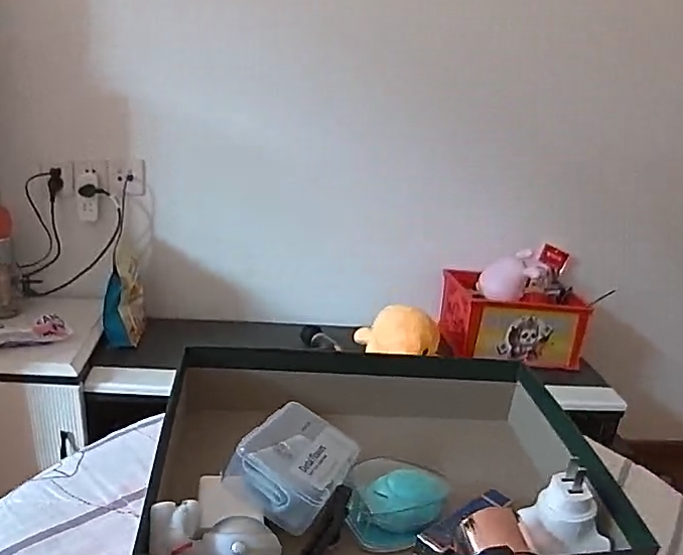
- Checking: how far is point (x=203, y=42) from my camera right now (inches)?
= 51.7
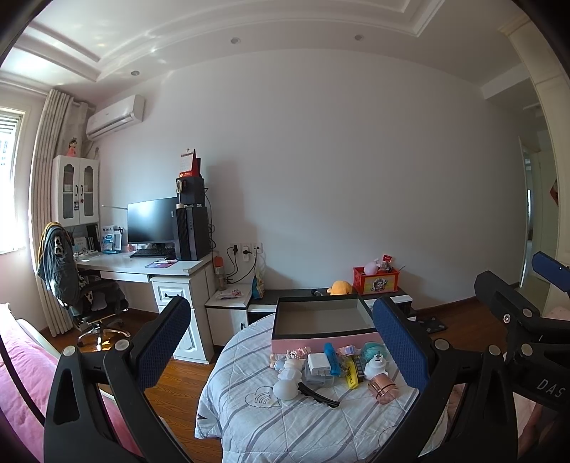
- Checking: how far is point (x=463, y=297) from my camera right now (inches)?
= 65.1
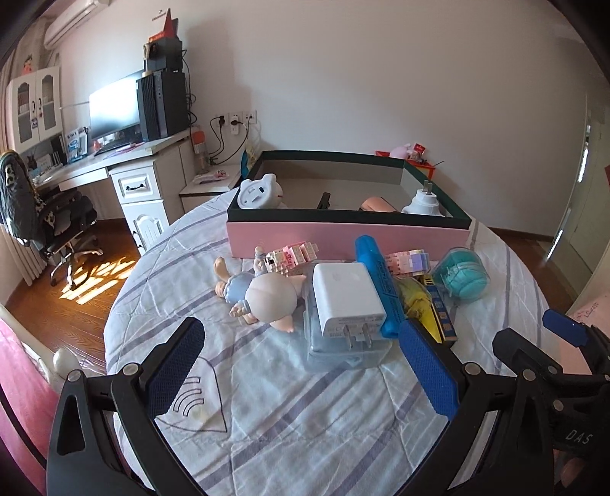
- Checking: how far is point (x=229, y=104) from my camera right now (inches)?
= 44.9
